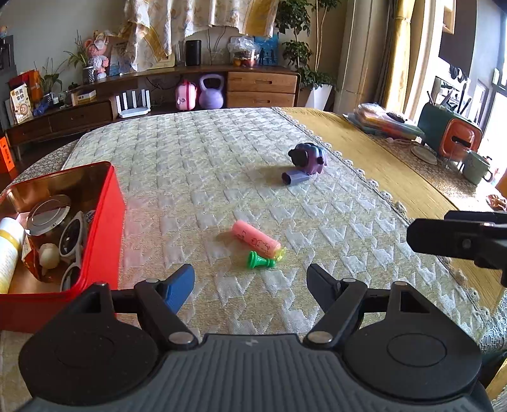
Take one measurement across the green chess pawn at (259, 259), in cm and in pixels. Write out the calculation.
True size ≈ 2.6 cm
Edge pixels: (247, 259), (274, 259)
Size in pixels = 274 − 247 = 27 px
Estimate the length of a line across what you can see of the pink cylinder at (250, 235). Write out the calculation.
True size ≈ 5.9 cm
Edge pixels: (233, 225), (282, 255)
Size in pixels = √((282 − 233)² + (255 − 225)²) = 57 px
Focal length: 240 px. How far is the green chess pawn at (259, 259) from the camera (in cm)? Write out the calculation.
Depth = focal length × true size ÷ size in pixels = 240 × 2.6 ÷ 27 = 23.1 cm
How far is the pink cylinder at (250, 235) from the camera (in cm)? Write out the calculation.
Depth = focal length × true size ÷ size in pixels = 240 × 5.9 ÷ 57 = 24.8 cm
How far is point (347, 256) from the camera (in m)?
0.235
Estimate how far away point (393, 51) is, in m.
1.153
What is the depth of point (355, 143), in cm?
48.3
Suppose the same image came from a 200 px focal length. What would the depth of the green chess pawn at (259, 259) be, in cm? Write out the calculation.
Depth = focal length × true size ÷ size in pixels = 200 × 2.6 ÷ 27 = 19.3 cm
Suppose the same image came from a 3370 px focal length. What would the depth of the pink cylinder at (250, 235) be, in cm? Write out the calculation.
Depth = focal length × true size ÷ size in pixels = 3370 × 5.9 ÷ 57 = 348.8 cm
